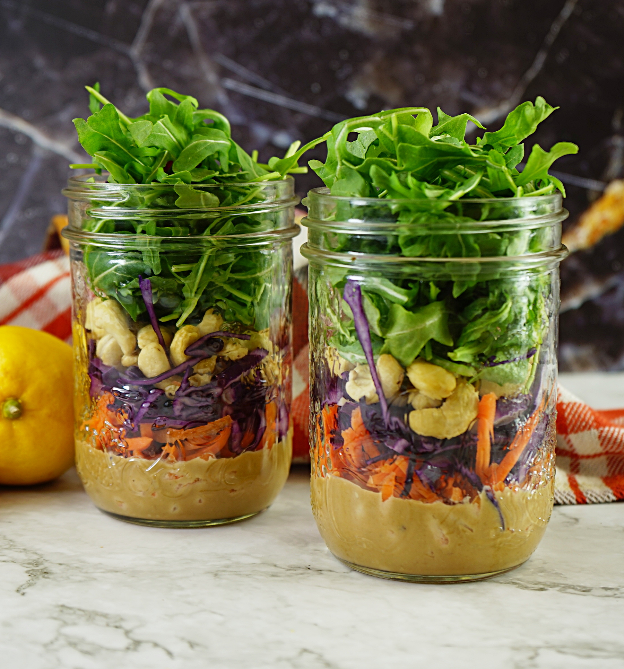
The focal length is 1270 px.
<question>How far is the shredded red cabbage @ (x=363, y=336) from me, looking through this camera?
Options: 149.0 cm | 41.7 cm | 78.8 cm | 281.6 cm</question>
<answer>41.7 cm</answer>
<question>the glass mason jar @ (x=433, y=380) broader than 4.4 cm
Options: No | Yes</question>
<answer>Yes</answer>
<question>How much jaw opening does the shredded carrot @ (x=485, y=433) require?</question>
<answer>0.6 cm</answer>
<question>Decide: the shredded red cabbage @ (x=363, y=336) or the cashew nut @ (x=448, y=414), larger in actual size.
Options: the shredded red cabbage | the cashew nut</question>
<answer>the shredded red cabbage</answer>
